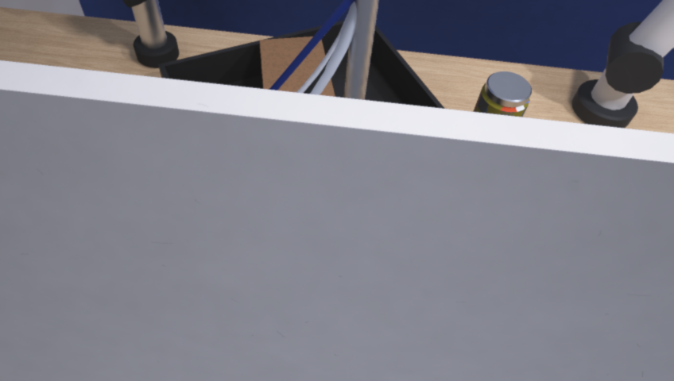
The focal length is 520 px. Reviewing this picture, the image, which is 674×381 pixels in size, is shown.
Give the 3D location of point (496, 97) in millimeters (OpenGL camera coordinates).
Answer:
(240, 141, -788)

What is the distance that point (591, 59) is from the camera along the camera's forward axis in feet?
4.74

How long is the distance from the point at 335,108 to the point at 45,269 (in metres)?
0.29

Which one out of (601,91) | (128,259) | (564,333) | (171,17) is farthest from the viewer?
(171,17)

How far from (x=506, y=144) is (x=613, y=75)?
756mm

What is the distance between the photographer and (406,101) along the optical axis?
95.2 cm

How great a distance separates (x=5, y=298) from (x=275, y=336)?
239mm

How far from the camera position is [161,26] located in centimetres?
94.5

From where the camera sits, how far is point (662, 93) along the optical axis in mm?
1034

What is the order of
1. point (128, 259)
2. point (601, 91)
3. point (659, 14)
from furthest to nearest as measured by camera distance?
1. point (601, 91)
2. point (659, 14)
3. point (128, 259)

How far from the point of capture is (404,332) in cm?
44.1

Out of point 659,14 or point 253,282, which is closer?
point 253,282

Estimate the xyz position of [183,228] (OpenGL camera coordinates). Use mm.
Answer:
(-99, -25, -338)

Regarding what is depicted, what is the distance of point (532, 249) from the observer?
321 millimetres

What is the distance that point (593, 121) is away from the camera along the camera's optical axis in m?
0.95

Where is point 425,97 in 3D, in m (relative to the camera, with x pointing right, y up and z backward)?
(0.150, 0.158, -0.887)

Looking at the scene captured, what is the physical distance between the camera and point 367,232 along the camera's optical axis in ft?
1.06

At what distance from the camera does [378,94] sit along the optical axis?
38.36 inches

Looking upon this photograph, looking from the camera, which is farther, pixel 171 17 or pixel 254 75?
pixel 171 17

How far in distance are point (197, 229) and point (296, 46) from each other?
24.41 inches

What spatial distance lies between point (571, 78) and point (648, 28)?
0.22 m

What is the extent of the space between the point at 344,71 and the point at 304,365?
2.072ft
